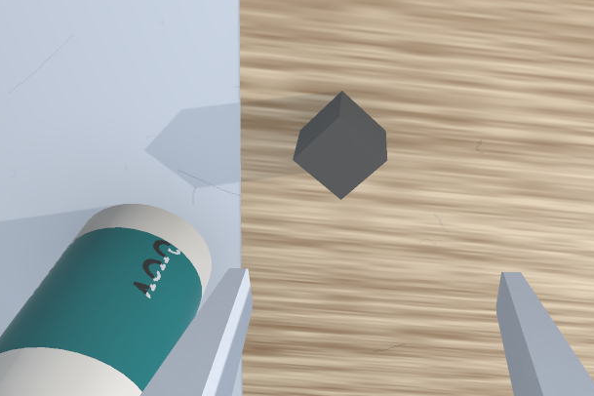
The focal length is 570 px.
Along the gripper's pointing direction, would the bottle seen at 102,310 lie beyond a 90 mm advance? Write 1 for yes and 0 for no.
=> 0
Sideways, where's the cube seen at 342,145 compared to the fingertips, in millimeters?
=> left 11 mm
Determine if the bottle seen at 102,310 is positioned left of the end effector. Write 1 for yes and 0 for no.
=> 1
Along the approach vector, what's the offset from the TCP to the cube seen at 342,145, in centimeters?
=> about 8.1 cm
